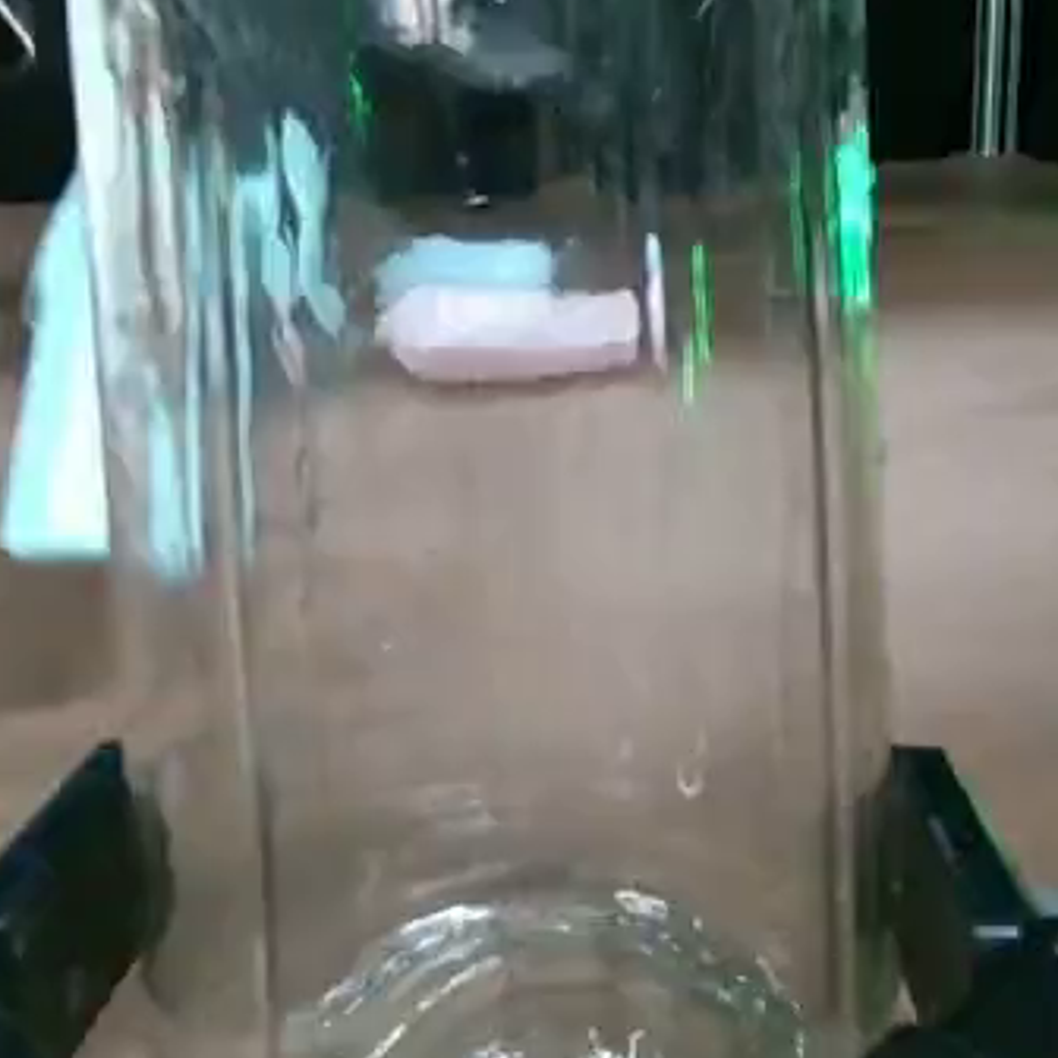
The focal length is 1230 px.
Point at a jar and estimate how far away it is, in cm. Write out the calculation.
Location: (480, 174)
Edge pixels: (102, 359), (870, 334)
Apparent size = √((870 − 102)² + (359 − 334)²) = 768 px
Real size ≈ 7.6 cm
Depth = focal length × real size / apparent size = 1230 × 7.6 / 768 = 12.2 cm
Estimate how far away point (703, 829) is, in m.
0.127
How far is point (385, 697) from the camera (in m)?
0.120
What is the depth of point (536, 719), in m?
0.122
